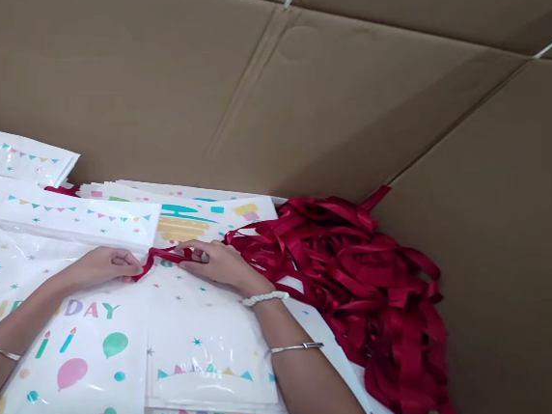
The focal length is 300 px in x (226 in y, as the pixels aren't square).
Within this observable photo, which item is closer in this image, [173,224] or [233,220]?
[173,224]

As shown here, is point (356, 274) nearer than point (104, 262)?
No

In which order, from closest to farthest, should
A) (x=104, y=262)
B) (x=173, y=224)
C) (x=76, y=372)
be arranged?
(x=76, y=372)
(x=104, y=262)
(x=173, y=224)

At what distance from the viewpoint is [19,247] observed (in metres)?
0.324

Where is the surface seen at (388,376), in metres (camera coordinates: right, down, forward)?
(0.140, 0.292, 0.450)

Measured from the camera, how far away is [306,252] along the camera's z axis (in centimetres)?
60.0

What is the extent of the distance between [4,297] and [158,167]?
0.436m

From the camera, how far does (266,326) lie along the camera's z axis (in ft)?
1.280

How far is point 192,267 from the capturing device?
452mm

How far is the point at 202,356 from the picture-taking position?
0.316 meters

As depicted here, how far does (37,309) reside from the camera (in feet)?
0.823

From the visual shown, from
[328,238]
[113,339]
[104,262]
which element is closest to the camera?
[113,339]

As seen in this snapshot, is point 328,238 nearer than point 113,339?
No

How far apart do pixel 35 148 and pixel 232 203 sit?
1.375 ft

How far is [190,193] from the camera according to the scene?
26.57 inches

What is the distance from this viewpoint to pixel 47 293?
0.265m

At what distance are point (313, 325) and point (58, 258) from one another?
15.44 inches

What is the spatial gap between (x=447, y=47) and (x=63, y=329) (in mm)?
686

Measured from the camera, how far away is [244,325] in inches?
15.40

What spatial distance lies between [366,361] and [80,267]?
0.429 metres

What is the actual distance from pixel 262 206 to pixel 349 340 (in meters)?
0.362

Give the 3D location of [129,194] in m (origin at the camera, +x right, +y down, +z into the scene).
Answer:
(-0.288, -0.046, 0.595)

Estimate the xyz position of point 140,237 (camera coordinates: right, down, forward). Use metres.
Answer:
(-0.194, 0.055, 0.436)
